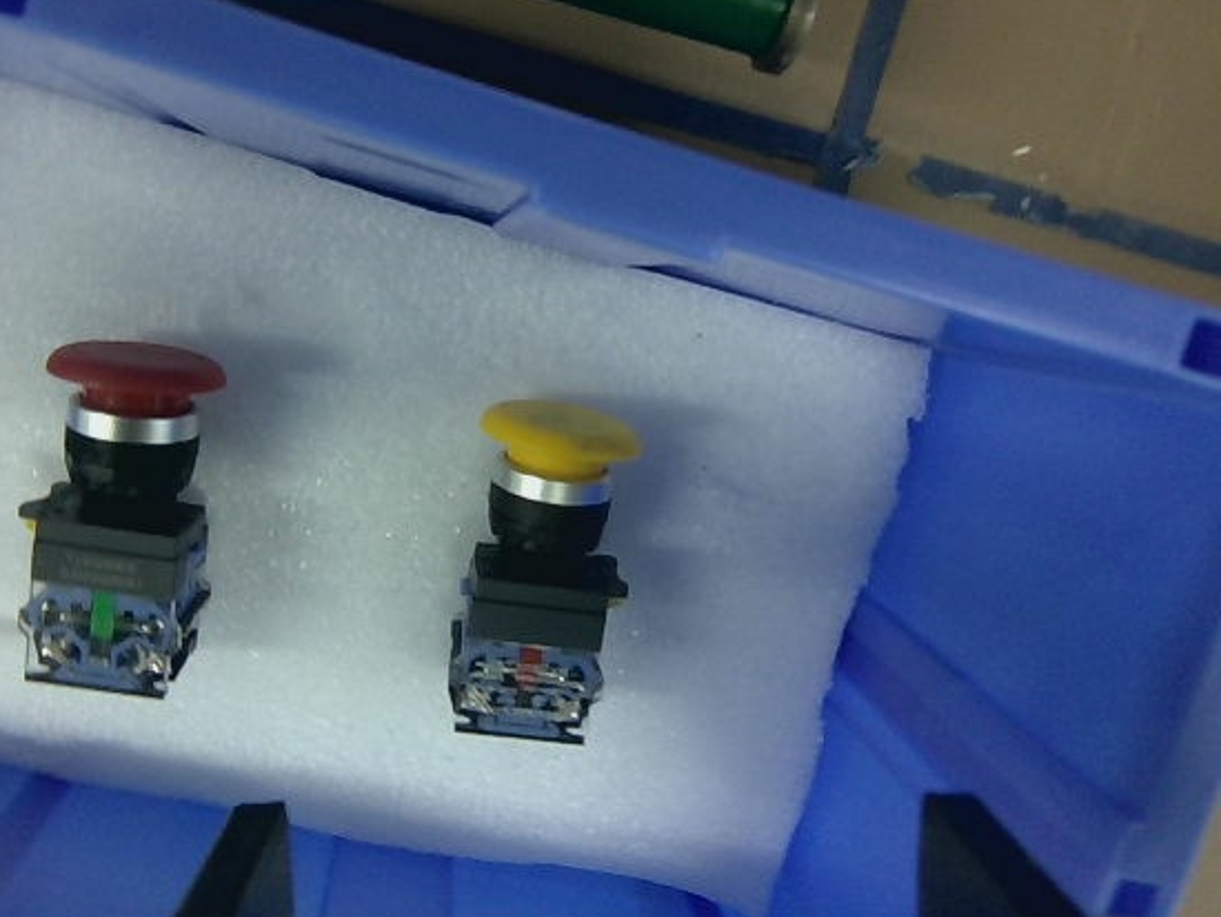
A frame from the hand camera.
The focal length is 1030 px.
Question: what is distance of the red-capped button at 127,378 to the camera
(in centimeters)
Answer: 22.7 centimeters

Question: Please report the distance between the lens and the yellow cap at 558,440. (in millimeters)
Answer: 238 millimeters

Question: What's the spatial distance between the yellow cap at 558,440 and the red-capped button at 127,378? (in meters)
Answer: 0.097 meters

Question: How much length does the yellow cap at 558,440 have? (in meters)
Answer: 0.036 meters

